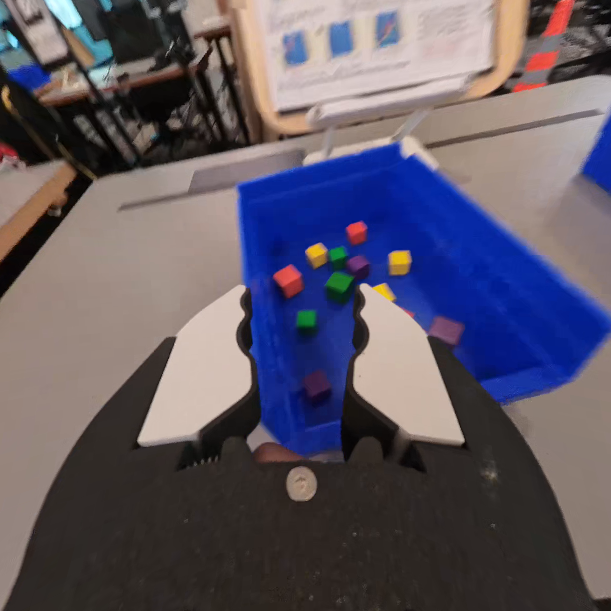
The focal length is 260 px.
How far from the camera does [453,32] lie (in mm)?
314

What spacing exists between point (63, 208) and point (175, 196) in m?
0.401

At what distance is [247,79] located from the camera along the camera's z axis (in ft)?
4.308

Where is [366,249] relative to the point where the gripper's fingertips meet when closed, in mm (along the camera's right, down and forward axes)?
(86, -68, 213)

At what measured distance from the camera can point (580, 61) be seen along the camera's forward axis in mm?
2124

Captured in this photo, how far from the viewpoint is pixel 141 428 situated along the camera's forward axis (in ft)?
0.204

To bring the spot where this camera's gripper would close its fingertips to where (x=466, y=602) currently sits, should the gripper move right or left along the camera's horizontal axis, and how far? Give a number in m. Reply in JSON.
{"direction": "right", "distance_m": 0.024}

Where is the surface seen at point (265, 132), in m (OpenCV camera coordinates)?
(-0.237, -1.026, 1.523)

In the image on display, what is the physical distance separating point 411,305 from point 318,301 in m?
0.107

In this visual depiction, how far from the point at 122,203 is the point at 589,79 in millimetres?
1061

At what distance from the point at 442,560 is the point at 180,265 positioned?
42.7 cm

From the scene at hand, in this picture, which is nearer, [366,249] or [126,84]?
[366,249]

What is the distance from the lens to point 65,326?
0.353m

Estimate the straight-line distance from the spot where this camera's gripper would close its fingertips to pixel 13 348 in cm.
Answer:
44.0

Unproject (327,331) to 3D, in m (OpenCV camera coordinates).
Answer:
(0.025, 0.029, 0.286)

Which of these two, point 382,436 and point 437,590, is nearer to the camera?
point 437,590

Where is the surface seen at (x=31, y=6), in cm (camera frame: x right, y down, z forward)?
(-75.1, -81.9, 70.1)

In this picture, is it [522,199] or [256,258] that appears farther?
[522,199]

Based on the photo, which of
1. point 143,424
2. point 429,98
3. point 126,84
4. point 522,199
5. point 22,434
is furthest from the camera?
point 126,84

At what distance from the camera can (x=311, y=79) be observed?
1.077ft

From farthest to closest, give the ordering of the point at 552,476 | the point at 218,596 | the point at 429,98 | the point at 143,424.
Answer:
the point at 429,98 → the point at 552,476 → the point at 143,424 → the point at 218,596

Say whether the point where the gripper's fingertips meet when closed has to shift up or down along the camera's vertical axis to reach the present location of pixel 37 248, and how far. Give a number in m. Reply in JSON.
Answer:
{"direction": "up", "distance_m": 0.110}

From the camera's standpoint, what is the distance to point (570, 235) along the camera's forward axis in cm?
31.9

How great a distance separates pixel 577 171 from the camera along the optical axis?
392 mm

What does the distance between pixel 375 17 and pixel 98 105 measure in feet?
8.446

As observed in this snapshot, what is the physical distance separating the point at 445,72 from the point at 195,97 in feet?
8.289

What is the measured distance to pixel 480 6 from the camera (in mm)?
306
